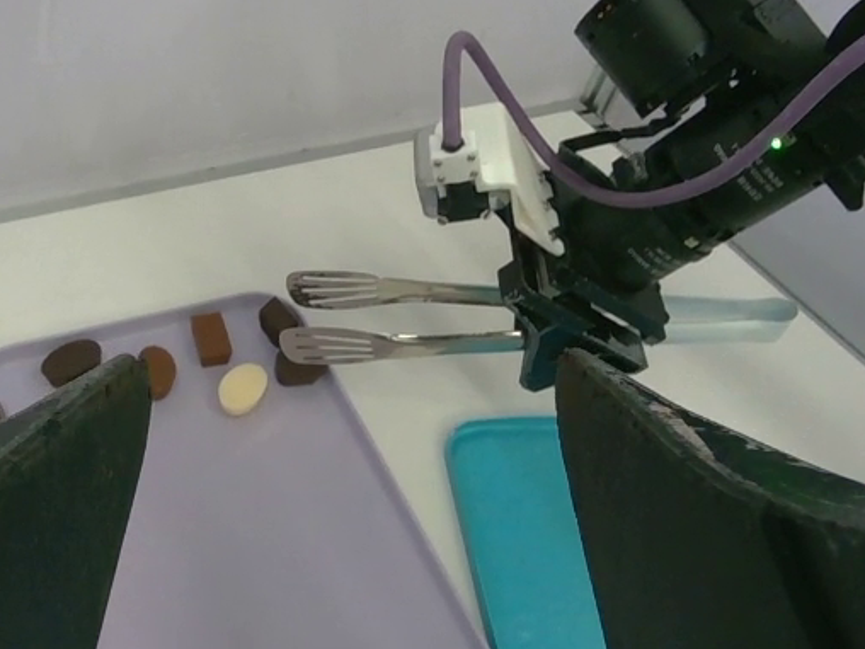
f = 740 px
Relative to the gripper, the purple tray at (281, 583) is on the left.
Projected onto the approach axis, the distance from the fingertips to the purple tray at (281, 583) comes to 43 mm.
